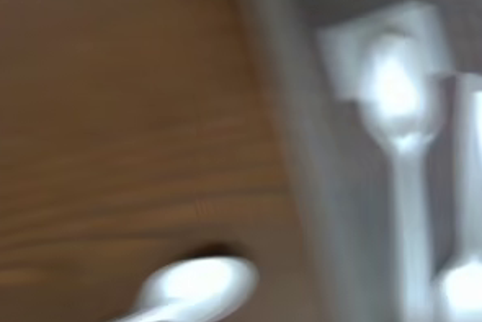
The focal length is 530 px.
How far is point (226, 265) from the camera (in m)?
0.319
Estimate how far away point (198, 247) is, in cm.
32.4
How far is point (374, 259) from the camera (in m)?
0.314
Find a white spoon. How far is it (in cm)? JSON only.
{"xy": [474, 286], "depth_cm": 30.7}
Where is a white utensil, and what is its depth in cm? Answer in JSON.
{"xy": [399, 100], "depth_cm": 31.1}
